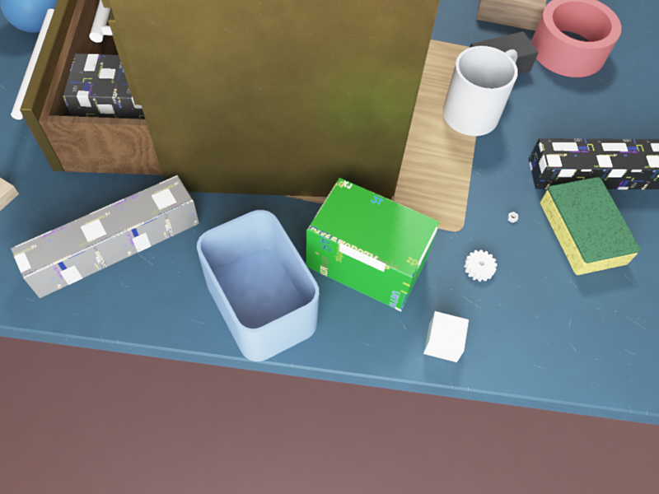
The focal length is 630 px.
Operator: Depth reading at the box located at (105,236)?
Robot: 0.624 metres
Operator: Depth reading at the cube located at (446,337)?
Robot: 0.599 metres
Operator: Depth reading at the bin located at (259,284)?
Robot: 0.652 metres
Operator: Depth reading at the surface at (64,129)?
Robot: 0.642 metres
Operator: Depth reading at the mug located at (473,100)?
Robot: 0.719 metres
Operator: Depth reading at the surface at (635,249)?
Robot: 0.660 metres
